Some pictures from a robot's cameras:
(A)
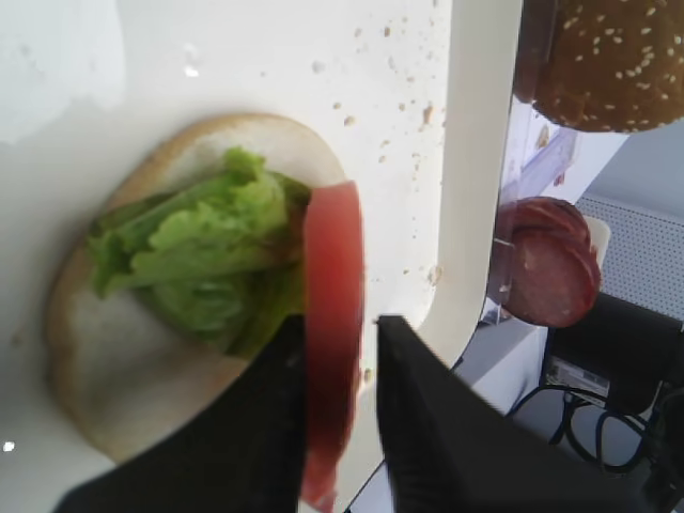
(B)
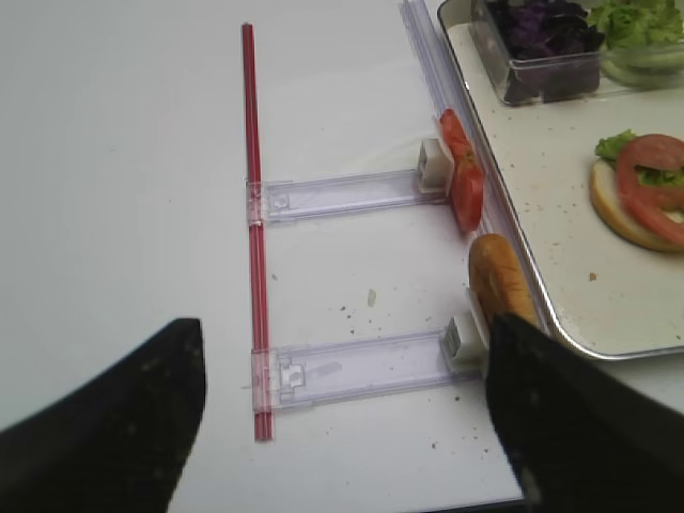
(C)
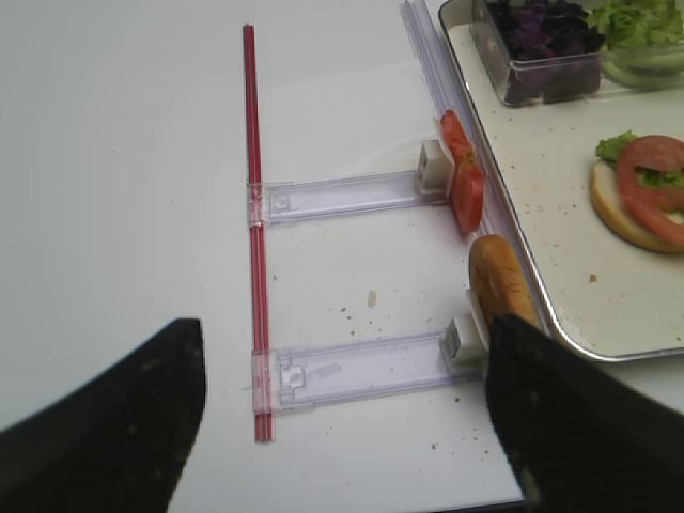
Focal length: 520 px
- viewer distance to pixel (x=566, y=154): 0.425 m
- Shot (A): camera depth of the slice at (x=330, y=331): 0.102 m
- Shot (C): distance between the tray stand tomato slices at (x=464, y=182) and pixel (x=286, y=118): 0.180 m
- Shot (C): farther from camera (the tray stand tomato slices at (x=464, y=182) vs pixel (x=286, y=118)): pixel (x=286, y=118)
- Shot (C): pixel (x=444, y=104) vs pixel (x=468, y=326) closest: pixel (x=468, y=326)
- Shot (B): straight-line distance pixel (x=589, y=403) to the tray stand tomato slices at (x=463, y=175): 0.291 m
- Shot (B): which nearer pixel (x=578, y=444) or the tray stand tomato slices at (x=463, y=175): pixel (x=578, y=444)
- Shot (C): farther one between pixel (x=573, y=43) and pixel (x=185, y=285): pixel (x=573, y=43)
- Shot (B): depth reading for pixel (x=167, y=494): 0.100 m
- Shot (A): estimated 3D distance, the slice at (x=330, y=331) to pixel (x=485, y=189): 0.154 m
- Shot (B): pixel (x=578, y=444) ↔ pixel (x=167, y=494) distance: 0.074 m
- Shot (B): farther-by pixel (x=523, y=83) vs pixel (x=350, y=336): 0.098 m
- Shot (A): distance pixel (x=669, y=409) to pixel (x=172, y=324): 0.429 m
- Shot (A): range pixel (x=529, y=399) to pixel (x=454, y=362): 0.266 m
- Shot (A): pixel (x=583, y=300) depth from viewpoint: 0.253 m
